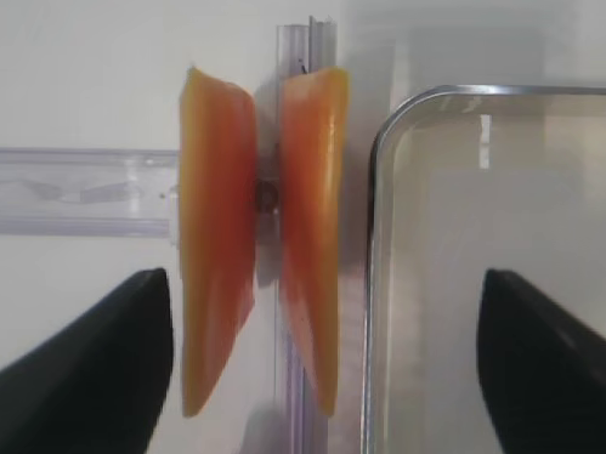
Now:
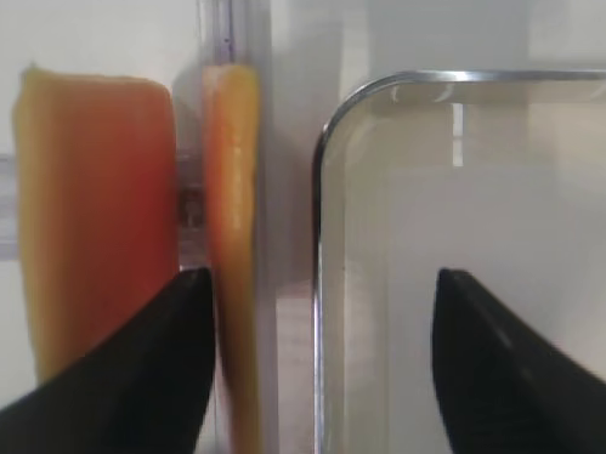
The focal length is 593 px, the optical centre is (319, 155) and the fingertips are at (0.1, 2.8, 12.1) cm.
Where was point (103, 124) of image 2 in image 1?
[226, 115]
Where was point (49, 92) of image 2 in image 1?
[203, 87]
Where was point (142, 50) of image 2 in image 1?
[231, 68]
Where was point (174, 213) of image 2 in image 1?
[253, 200]
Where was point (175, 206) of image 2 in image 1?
[253, 196]
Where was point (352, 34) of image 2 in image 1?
[401, 55]
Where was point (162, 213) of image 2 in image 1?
[246, 199]
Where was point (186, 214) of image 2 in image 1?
[261, 202]
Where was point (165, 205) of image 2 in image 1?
[248, 194]
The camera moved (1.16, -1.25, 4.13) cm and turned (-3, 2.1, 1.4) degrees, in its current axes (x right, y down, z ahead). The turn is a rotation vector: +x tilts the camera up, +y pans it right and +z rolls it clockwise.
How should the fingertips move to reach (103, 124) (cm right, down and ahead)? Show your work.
Match in image 1: (226, 115)
Lens distortion: small
With the camera's turn undone = (226, 115) rotated by (3, -2.1, -1.4) degrees = (202, 86)
Parallax in x = 202 - 103 = 99 px
Pixels from centre = 202 - 319 = -117 px
Depth = (focal length × move right - pixels from centre × move ahead) / parallax = (593 × 1.16 - (-117) × 4.13) / 99 = (687.88 - (-483.21)) / 99 = 1171.09 / 99 = 11.8 cm
Right of the camera = (x - centre x) × depth / focal length = (103 - 319) × 11.8 / 593 = -4.3 cm
Down from the camera = (y - centre y) × depth / focal length = (124 - 155) × 11.8 / 593 = -0.6 cm
From the fingertips = (right, down, depth) - fingertips = (-4.3, -0.6, 11.8) - (0.1, 2.8, 12.1) = (-4.4, -3.4, -0.3) cm
If I closed now, would that point be between the fingertips? no
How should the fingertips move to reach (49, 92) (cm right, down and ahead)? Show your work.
Match in image 1: (203, 87)
Lens distortion: small
With the camera's turn undone = (203, 87) rotated by (3, -2.1, -1.4) degrees = (177, 58)
Parallax in x = 177 - 49 = 128 px
Pixels from centre = 177 - 319 = -142 px
Depth = (focal length × move right - pixels from centre × move ahead) / parallax = (593 × 1.16 - (-142) × 4.13) / 128 = (687.88 - (-586.46)) / 128 = 1274.34 / 128 = 10.0 cm
Right of the camera = (x - centre x) × depth / focal length = (49 - 319) × 10.0 / 593 = -4.6 cm
Down from the camera = (y - centre y) × depth / focal length = (92 - 155) × 10.0 / 593 = -1.1 cm
From the fingertips = (right, down, depth) - fingertips = (-4.6, -1.1, 10.0) - (0.1, 2.8, 12.1) = (-4.7, -3.9, -2.1) cm
If I closed now, would that point be between the fingertips? no
